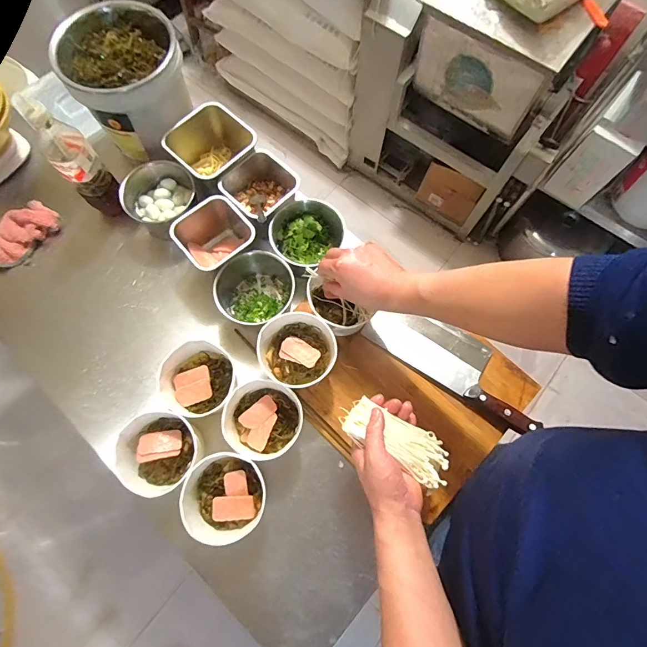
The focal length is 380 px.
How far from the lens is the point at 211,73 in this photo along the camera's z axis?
1.883m

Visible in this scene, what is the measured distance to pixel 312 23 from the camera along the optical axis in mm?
1342

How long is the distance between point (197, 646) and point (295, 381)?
49.87 inches

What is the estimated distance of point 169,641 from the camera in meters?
1.266

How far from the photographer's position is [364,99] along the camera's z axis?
143.0cm

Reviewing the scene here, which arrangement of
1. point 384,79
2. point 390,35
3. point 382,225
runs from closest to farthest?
1. point 390,35
2. point 384,79
3. point 382,225

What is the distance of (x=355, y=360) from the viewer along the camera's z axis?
0.655 meters

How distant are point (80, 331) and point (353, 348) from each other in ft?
1.606

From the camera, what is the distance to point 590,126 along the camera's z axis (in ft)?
3.667

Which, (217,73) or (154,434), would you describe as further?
(217,73)

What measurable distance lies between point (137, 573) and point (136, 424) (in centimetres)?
113.7

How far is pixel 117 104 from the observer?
63.1 centimetres

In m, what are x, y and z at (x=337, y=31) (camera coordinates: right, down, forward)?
(0.048, -0.996, 1.299)

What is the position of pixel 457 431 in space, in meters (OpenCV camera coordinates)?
(0.221, 0.179, 0.623)

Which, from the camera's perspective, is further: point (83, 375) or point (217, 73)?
point (217, 73)

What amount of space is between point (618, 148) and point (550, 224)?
0.433 meters

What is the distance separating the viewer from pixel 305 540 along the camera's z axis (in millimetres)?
588

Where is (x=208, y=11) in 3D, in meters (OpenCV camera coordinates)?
(-0.472, -1.281, 1.559)

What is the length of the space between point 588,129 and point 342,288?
106.2 centimetres

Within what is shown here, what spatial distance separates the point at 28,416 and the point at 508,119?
2020 millimetres

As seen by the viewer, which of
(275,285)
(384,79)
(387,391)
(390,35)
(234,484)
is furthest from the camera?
(384,79)

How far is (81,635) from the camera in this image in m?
1.231

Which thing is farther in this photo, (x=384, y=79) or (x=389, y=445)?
(x=384, y=79)
